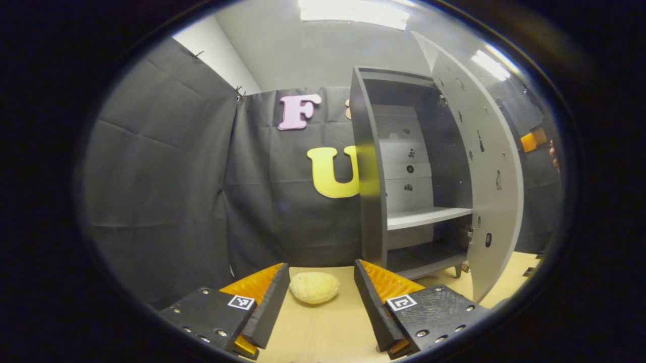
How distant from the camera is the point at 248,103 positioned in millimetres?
971

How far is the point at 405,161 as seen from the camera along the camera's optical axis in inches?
27.23

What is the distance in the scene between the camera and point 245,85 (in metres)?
1.610

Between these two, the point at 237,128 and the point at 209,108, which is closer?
the point at 209,108

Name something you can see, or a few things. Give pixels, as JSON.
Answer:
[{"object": "light wooden tabletop", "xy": [323, 327]}, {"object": "long white ceiling light panel", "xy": [353, 10]}]

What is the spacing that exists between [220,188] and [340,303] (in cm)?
87.0

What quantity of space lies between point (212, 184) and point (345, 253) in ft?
2.722

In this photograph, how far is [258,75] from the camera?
6.035 ft

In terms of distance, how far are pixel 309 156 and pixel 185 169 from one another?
65.2 cm

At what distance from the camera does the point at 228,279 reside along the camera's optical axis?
0.612 m

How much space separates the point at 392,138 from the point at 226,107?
1086 mm

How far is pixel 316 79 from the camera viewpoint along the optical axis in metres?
2.052

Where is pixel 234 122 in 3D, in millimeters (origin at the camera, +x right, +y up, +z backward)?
(-603, 478, -917)

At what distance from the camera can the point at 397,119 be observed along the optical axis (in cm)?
73.2

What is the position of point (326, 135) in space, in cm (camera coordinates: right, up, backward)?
(2.7, 32.3, -91.4)

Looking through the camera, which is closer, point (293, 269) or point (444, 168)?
point (444, 168)

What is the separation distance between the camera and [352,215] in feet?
2.656

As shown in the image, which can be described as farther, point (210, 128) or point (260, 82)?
point (260, 82)
